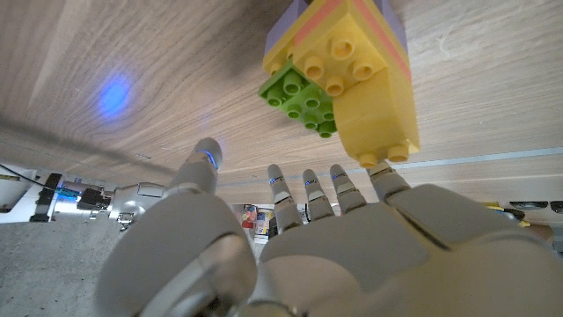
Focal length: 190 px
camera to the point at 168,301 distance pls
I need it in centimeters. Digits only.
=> 4.6
